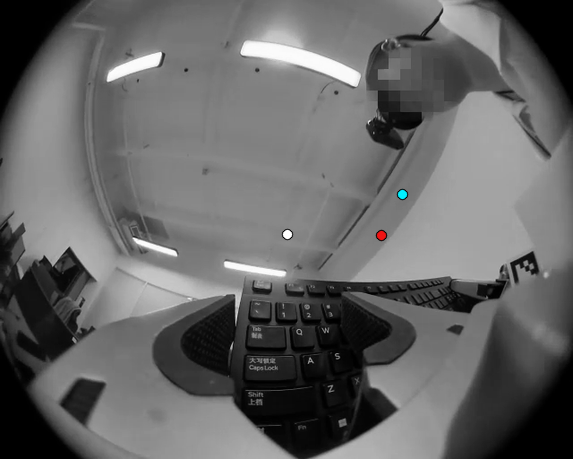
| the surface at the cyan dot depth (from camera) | 1.64 meters. |
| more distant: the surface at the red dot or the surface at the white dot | The surface at the white dot. |
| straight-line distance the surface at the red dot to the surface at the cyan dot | 0.70 meters. |
